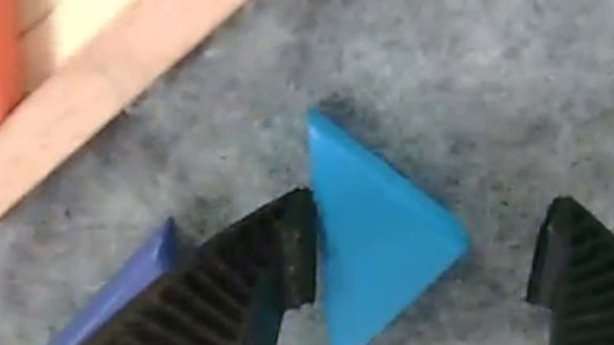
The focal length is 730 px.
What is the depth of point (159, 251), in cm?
11.7
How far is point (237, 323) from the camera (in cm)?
9.4
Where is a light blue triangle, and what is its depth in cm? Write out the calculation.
Position in the image: (392, 238)
Opposite edges: (321, 240), (463, 228)
Apparent size = √((463 − 321)² + (240 − 228)²) = 143 px
Actual size ≈ 2.3 cm
Distance from the camera = focal length × actual size ÷ apparent size = 730 × 2.3 ÷ 143 = 11.7 cm
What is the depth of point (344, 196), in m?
0.12
